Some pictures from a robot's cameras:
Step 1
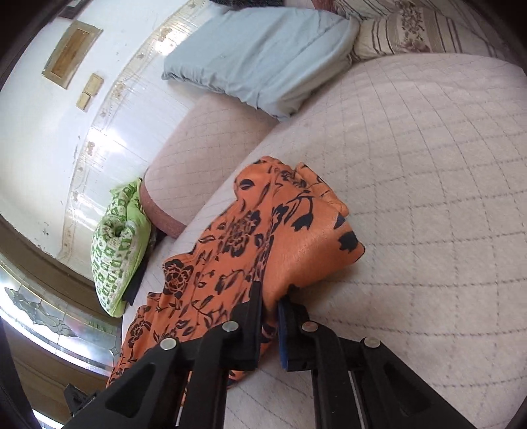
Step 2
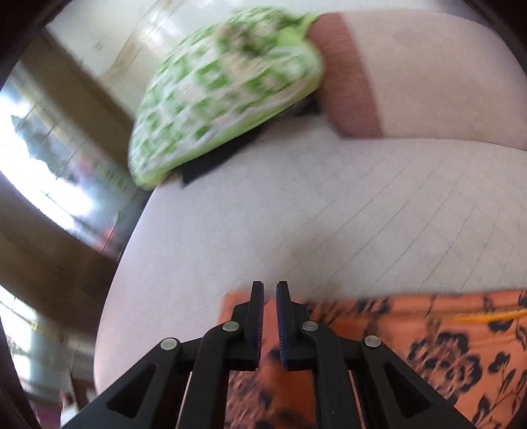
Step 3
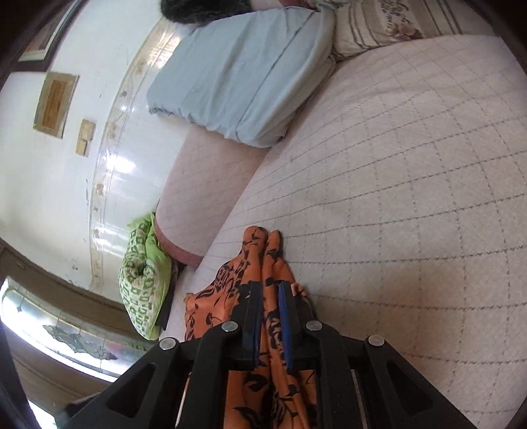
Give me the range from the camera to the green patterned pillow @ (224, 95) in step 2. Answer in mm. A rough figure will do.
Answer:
212 mm.
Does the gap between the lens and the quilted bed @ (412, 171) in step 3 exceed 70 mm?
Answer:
Yes.
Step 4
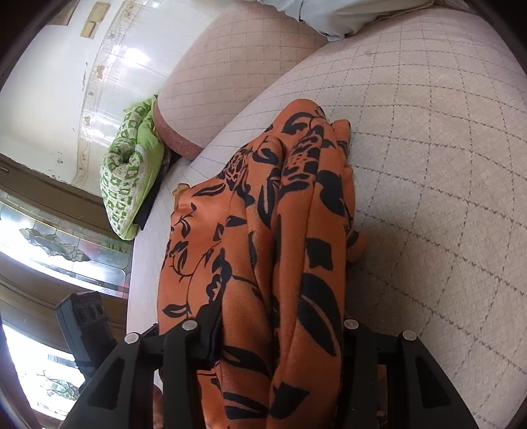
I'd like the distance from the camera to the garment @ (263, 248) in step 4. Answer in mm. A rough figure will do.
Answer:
90 mm.
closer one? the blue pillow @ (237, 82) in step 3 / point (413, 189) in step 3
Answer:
Point (413, 189) in step 3.
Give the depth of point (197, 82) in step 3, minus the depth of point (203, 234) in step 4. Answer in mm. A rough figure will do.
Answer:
136 mm.
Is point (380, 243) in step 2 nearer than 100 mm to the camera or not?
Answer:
No.
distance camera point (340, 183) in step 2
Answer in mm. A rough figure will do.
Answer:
237 mm.
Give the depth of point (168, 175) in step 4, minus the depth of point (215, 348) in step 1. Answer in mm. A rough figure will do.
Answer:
561 mm.
